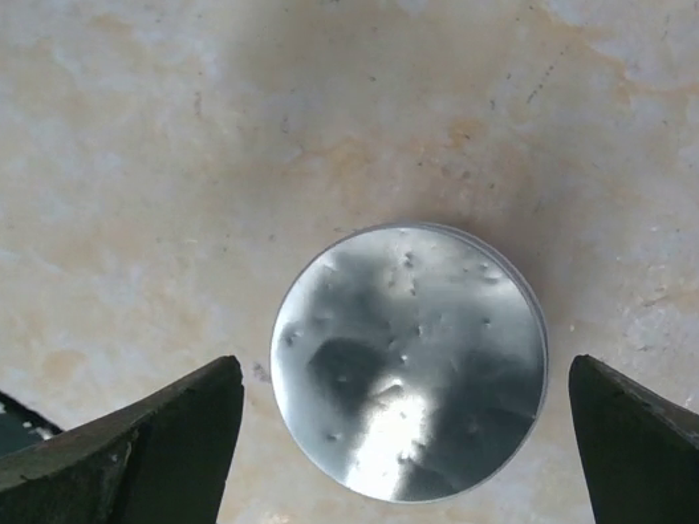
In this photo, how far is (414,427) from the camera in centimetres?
16.5

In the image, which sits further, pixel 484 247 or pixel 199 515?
pixel 484 247

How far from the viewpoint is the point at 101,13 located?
0.258 meters

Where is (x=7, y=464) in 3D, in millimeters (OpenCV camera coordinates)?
(-47, 28, 83)

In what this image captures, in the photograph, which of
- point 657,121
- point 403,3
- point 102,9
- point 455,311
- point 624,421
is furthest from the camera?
point 102,9

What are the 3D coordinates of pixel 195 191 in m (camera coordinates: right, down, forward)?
(-0.064, -0.030, 0.255)

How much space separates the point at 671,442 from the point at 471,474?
84 millimetres

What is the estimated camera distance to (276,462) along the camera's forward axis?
25.9 cm

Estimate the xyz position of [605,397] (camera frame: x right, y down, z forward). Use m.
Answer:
(0.054, 0.028, 0.114)

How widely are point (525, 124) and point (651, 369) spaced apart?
10.7 centimetres

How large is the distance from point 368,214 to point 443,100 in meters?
0.054

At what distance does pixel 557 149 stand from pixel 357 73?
0.274 feet

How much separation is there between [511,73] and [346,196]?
8.0 centimetres

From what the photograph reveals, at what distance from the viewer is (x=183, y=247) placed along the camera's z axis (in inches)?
10.24

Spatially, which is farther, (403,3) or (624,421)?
(403,3)

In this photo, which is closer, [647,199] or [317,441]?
[317,441]

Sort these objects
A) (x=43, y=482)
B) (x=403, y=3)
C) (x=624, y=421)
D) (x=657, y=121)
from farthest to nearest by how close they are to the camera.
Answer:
1. (x=403, y=3)
2. (x=657, y=121)
3. (x=624, y=421)
4. (x=43, y=482)

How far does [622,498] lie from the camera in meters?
0.102

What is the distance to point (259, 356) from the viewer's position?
0.256 m

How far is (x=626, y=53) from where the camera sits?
20.2 centimetres

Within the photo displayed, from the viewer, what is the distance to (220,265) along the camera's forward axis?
256mm

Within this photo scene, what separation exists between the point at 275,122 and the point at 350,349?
11.4 centimetres

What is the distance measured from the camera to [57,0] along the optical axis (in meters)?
0.263
